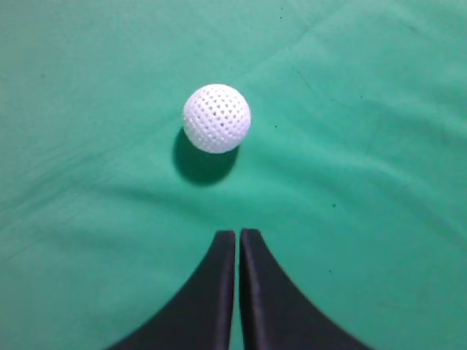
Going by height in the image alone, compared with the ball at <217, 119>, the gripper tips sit lower.
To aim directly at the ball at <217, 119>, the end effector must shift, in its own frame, up.
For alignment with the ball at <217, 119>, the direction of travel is left.
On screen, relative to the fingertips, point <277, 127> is higher.
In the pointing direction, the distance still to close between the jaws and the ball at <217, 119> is 92 millimetres.
